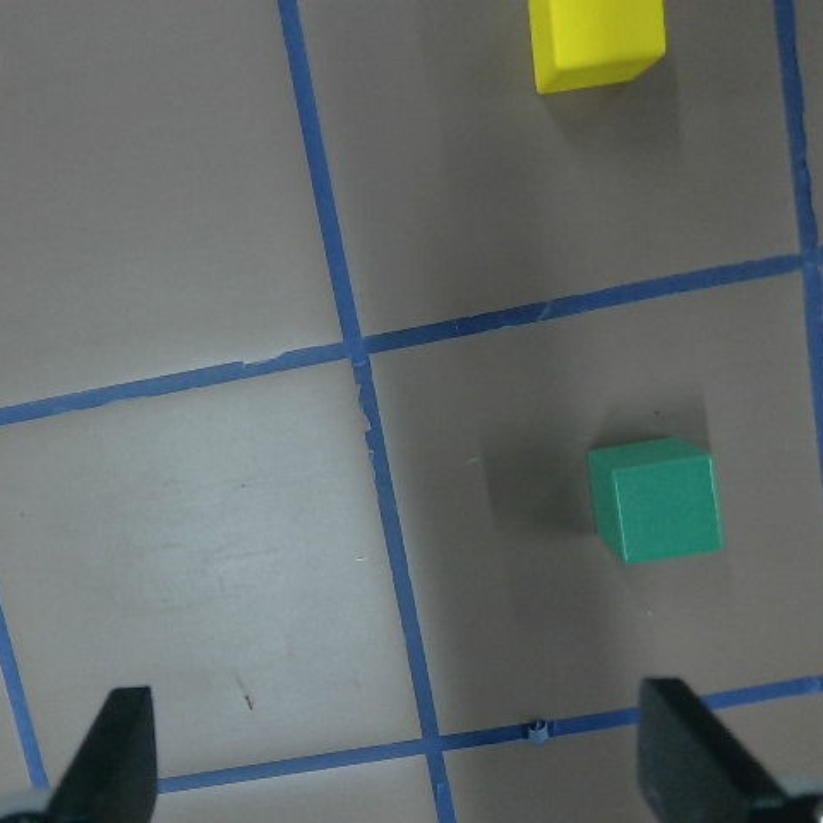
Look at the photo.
Query: Which one is the hand closer to, the yellow block located at (588,42) or the green block located at (654,487)?
Result: the green block
